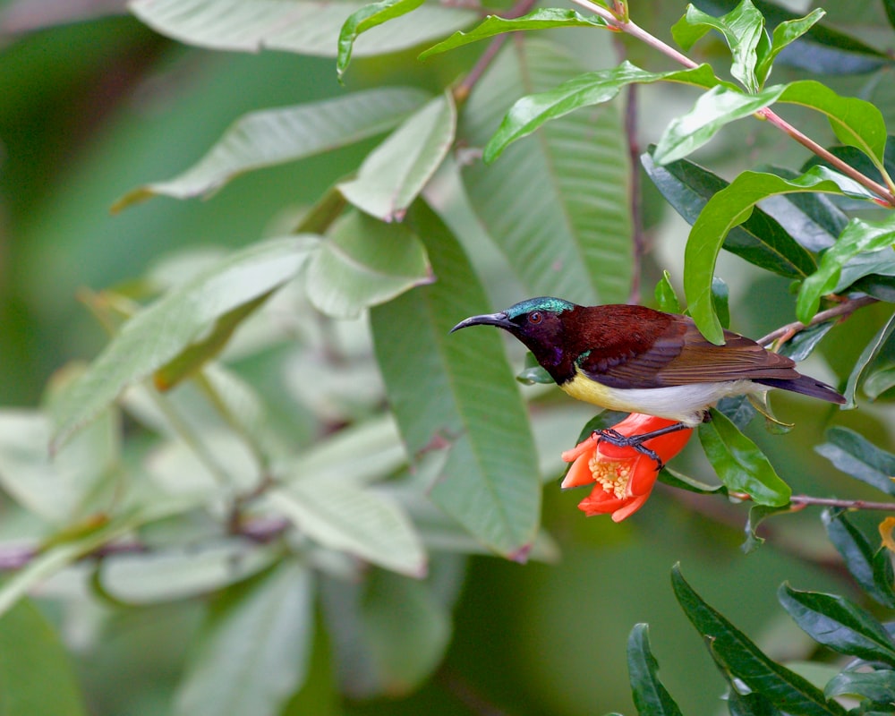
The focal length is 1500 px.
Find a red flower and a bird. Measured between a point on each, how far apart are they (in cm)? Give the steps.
Red flower: pixel (621, 466), depth ≈ 35.3 cm
Bird: pixel (646, 361), depth ≈ 37.1 cm
Difference across the image ≈ 2.6 cm
Depth difference = 37.1 − 35.3 = 1.8 cm
Distance = √(difference across the image² + depth difference²) = √(2.6² + 1.8²) = 3.2 cm
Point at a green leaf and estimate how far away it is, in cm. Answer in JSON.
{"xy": [459, 396], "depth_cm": 43.3}
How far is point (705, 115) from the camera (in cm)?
27.8
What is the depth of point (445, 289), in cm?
43.9
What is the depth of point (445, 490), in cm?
42.5
